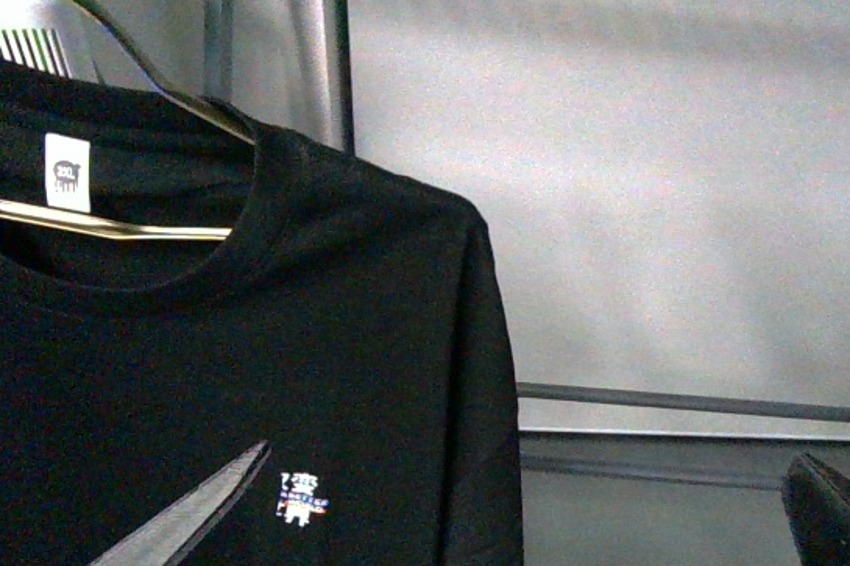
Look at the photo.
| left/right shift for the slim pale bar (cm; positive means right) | -17.4 |
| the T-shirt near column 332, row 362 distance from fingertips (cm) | 24.0 |
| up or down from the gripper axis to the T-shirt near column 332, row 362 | down |
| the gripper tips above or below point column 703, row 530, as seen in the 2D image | above |
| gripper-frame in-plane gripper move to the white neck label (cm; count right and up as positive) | (-19.0, 0.0) |
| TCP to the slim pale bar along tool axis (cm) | 19.5 |
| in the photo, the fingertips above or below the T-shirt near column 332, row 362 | below |
